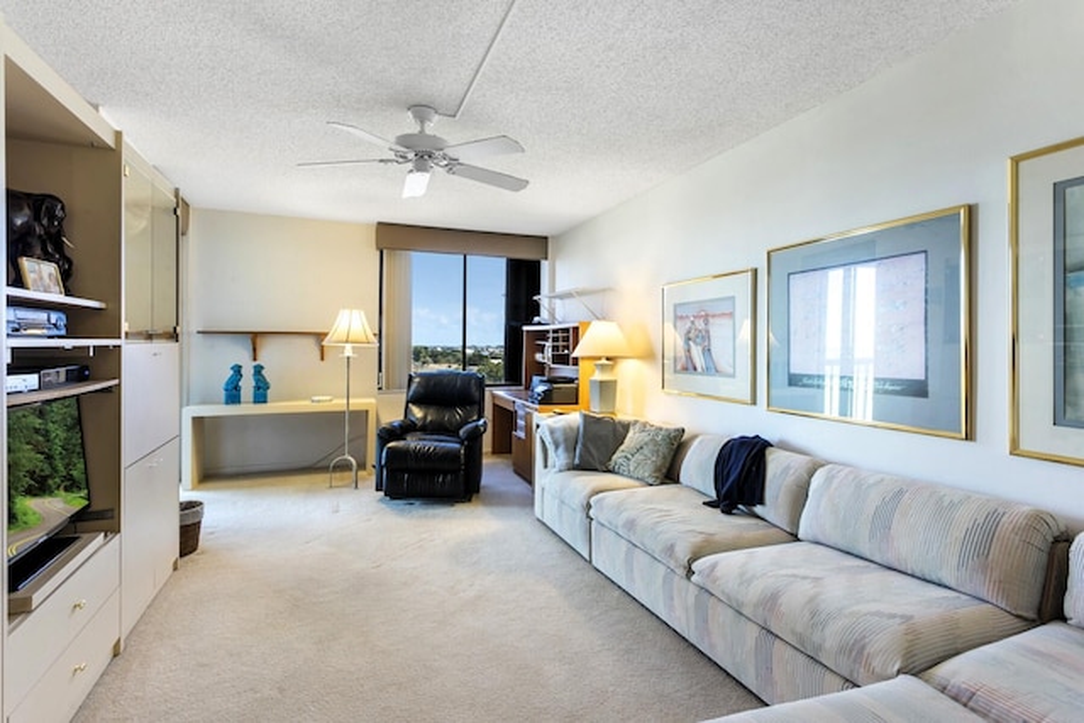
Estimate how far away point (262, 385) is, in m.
5.24
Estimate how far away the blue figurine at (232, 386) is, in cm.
513.3
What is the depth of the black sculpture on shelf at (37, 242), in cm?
201.0
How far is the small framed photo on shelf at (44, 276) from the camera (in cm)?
196.5
